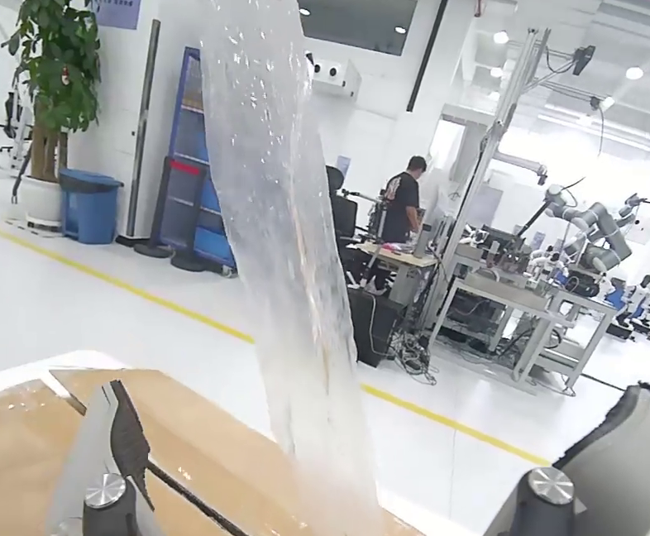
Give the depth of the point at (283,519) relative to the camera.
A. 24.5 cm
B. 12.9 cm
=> A
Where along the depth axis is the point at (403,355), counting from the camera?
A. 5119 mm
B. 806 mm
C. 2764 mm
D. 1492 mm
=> C
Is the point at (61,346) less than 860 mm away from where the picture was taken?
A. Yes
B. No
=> B
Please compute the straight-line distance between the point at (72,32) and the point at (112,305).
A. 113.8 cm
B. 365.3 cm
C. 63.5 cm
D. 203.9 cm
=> D
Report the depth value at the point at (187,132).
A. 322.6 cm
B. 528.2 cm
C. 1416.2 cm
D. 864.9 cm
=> A
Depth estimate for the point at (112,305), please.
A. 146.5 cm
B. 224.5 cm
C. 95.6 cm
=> B
